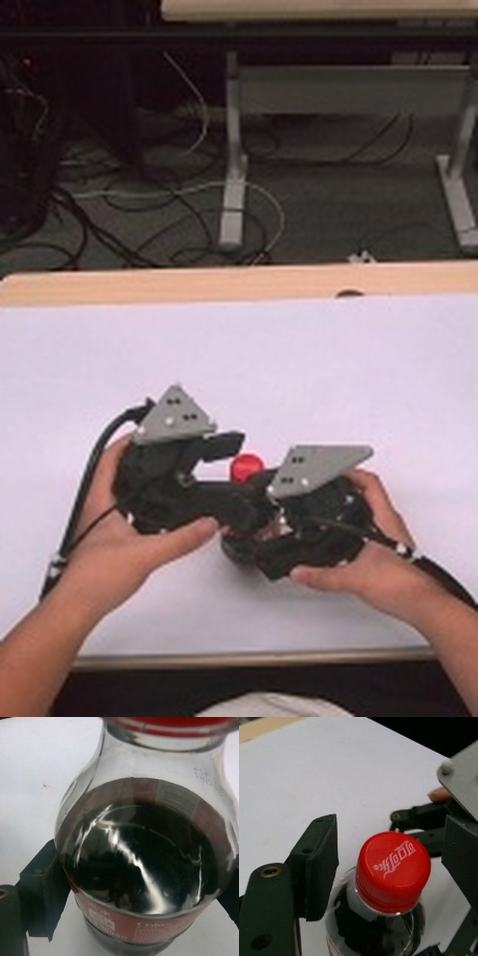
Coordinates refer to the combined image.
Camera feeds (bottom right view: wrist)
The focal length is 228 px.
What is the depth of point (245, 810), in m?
0.328
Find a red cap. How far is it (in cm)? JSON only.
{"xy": [392, 870], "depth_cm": 8.7}
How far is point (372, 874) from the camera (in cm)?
8.6
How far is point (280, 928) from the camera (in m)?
0.051
